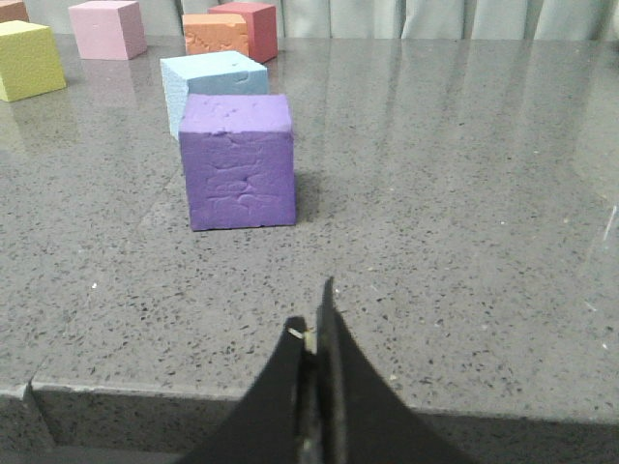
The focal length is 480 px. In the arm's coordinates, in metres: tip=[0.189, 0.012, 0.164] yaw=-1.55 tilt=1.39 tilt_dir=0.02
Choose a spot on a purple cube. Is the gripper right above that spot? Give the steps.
Purple cube: pixel (239, 159)
Where the gripper would land: below the picture
Gap right in the picture ≈ -0.039 m
Gap up in the picture ≈ 0.147 m
Picture right, in the arm's axes = (cos(yaw), sin(yaw)) = (cos(-1.55), sin(-1.55)) = (0.021, -1.000)
Picture up, in the arm's axes = (-sin(yaw), cos(yaw)) = (1.000, 0.021)
Move = gap right · picture right + gap up · picture up = -0.039 · (0.021, -1.000) + 0.147 · (1.000, 0.021) = (0.146, 0.042) m
Target = tip + move = (0.189, 0.012) + (0.146, 0.042) = (0.335, 0.054) m
Distance to move = √(0.146² + 0.042²) = 0.152 m
Lined up (within 0.02 m)? 0.152 ≥ 0.02, so no
